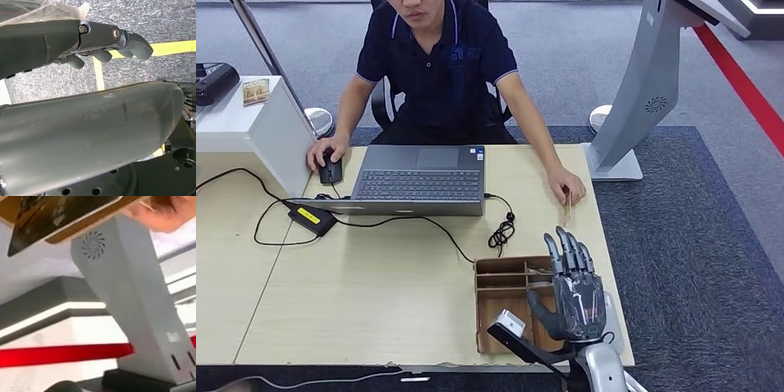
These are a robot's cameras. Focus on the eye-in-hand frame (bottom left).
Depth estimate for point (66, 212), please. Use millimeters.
147

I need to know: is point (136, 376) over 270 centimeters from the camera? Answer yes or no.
no

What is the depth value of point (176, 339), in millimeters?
1247

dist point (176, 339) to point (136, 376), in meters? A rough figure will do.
0.16

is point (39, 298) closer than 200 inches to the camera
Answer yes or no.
yes

